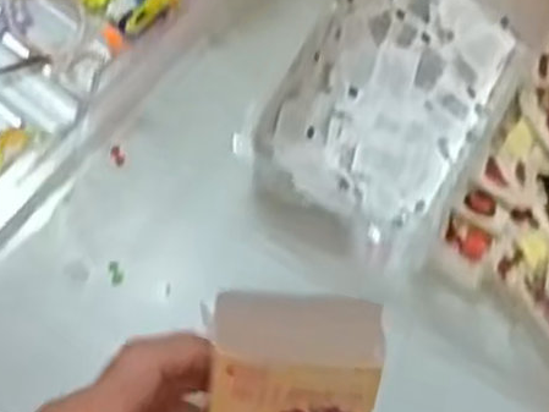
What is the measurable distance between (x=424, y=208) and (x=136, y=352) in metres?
0.192

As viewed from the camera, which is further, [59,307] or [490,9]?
[490,9]

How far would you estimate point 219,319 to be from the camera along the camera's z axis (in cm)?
38.2

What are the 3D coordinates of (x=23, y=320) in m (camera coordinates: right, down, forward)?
(-0.126, 0.058, 0.474)

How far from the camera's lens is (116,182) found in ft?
1.664

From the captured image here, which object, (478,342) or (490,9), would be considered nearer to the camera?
(478,342)

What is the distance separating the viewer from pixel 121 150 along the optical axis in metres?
0.510

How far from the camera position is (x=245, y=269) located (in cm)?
50.4

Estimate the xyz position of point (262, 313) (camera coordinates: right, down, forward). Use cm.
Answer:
(-0.5, 4.3, 38.2)

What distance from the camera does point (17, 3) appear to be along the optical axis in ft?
1.735

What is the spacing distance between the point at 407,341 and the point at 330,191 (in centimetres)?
8.8

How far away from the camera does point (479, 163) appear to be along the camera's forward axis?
0.517 m

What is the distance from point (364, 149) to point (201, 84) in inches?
3.72

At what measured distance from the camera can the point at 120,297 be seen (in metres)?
0.489

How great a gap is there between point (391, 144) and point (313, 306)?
0.165 metres

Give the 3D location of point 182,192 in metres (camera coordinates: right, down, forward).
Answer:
(-0.049, -0.007, 0.509)

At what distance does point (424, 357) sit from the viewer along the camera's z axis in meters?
0.515

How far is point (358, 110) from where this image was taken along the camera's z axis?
519 millimetres

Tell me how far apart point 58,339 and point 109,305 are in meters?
0.031

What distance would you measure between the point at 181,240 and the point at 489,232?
16.0cm
